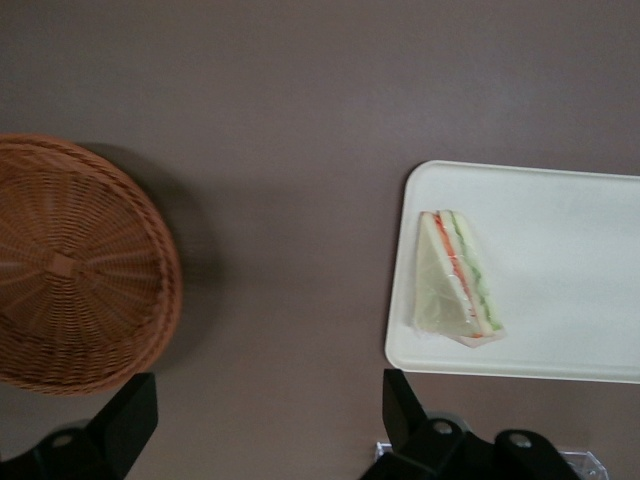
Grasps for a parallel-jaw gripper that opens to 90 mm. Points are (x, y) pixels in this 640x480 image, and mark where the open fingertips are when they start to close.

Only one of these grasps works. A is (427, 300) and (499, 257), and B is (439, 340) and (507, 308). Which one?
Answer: B

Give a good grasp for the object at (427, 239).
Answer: [[436, 337], [507, 293]]

